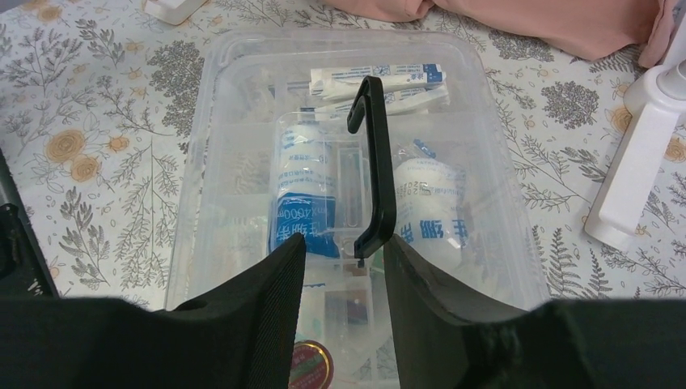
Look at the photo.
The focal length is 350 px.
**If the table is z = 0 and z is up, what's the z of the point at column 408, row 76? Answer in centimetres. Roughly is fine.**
13 cm

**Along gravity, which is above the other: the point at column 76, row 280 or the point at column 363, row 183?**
the point at column 363, row 183

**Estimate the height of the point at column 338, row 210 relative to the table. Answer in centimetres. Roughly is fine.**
13 cm

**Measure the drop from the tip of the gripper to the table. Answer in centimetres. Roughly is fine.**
15 cm

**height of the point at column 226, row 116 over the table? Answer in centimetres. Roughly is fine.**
13 cm

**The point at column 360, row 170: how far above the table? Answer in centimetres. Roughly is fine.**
13 cm

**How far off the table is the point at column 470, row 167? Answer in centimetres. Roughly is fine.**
13 cm

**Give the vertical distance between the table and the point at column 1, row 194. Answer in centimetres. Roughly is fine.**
0 cm

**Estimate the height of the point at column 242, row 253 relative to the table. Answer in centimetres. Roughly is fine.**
12 cm

